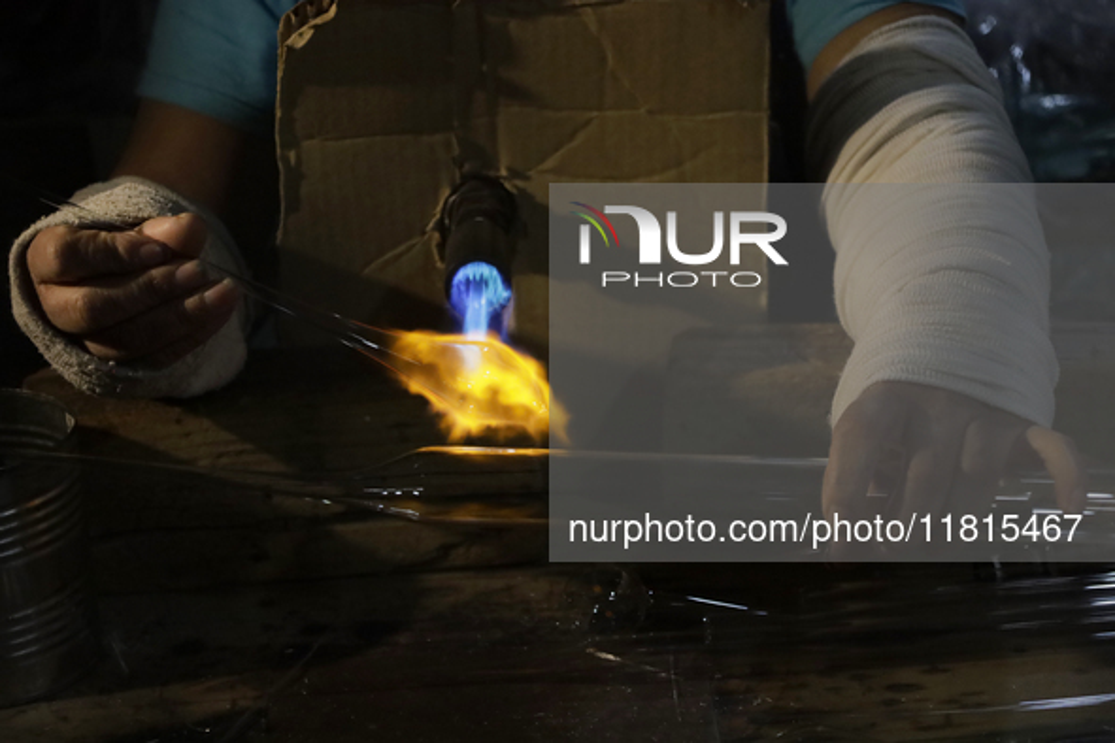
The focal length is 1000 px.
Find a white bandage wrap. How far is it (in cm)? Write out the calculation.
Position in the image: (934, 225)
Endpoints: (889, 29), (976, 398)
Size in pixels = sqrt((976 - 889)**2 + (398 - 29)**2) = 379 px
Physical size ~ 22.0 cm
Depth = focal length * physical size / size in pixels = 1000 * 22.0 / 379 = 58.0 cm
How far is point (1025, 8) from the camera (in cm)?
81.0
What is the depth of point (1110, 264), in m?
0.802
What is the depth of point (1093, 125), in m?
0.839
